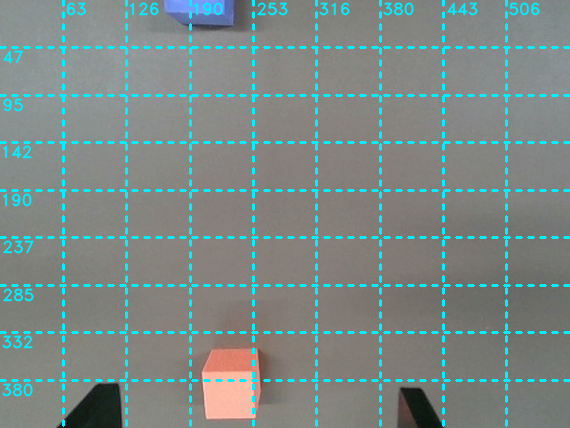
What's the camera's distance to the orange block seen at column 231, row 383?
about 546 mm
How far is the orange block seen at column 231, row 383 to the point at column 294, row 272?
about 149 mm
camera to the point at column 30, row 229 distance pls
about 574 mm
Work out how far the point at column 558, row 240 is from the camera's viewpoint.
about 550 mm
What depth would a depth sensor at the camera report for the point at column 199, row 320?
about 589 mm
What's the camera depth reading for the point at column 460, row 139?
about 532 mm
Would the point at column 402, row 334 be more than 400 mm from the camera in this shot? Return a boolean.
true
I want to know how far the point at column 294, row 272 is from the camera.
about 571 mm
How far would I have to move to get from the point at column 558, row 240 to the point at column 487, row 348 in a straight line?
about 158 mm
